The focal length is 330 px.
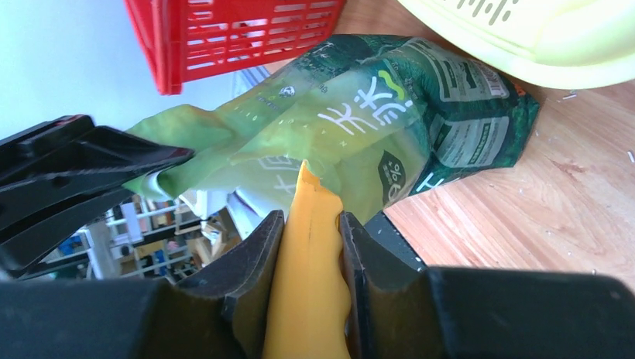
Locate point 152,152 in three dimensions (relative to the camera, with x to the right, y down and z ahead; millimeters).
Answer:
(-122, -20, 242)

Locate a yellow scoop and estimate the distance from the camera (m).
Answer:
(307, 285), 0.096 m

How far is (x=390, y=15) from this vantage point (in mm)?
383

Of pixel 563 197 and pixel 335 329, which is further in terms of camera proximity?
pixel 563 197

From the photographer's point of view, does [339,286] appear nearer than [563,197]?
Yes

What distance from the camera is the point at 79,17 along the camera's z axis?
569mm

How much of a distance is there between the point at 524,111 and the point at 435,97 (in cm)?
9.2

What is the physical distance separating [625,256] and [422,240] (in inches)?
7.75

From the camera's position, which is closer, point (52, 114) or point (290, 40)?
point (290, 40)

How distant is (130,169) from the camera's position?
219 mm

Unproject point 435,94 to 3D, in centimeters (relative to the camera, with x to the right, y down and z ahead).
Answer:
(7.9, -5.7, 22.4)

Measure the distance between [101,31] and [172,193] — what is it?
1.853 ft

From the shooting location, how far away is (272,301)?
94 millimetres

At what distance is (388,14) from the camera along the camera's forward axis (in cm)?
38.6

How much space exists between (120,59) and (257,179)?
0.62m

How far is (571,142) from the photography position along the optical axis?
265 mm

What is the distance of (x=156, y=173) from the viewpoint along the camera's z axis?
0.23m

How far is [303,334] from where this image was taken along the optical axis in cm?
8.4
